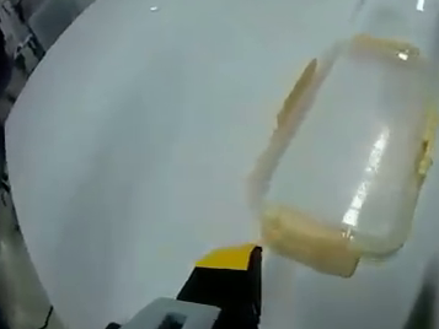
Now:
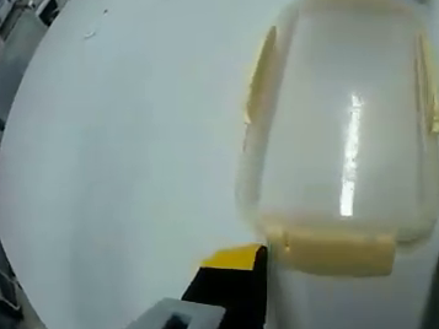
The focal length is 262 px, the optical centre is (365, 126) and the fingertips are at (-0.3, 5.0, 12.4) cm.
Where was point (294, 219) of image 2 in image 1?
[291, 210]
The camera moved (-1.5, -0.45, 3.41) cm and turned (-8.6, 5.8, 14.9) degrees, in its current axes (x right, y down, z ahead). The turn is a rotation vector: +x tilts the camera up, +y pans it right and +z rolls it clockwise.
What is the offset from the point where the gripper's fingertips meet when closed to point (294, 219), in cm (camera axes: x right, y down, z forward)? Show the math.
In image 1: (291, 210)
Lens distortion: too large to triangulate
Depth ≈ 13.2 cm
Right of the camera ≈ -3.9 cm
Down from the camera ≈ 5.0 cm
Offset = (right, down, depth) - fingertips = (-3.9, 5.0, 13.2) - (-0.3, 5.0, 12.4) = (-3.6, 0.0, 0.8) cm
Between the fingers? maybe
